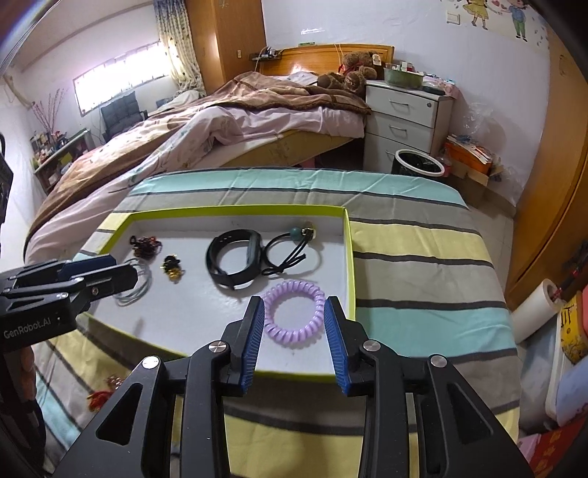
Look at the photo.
Q1. As seen in the photo, which lies farther from the camera: the point at (158,330) or the point at (402,163)?
A1. the point at (402,163)

Q2. distance camera the point at (383,170)
Measure in cm.
A2. 116.8 cm

Q3. Between the point at (158,330) and the point at (402,163), what's the distance, in cm?
A3. 97.4 cm

Q4. Distance of the point at (204,66) from the lens, in cm?
A4. 183.0 cm

Q5. Say whether the point at (171,287) is located less than 30 cm from the camera that shot this. Return a boolean.
A5. true

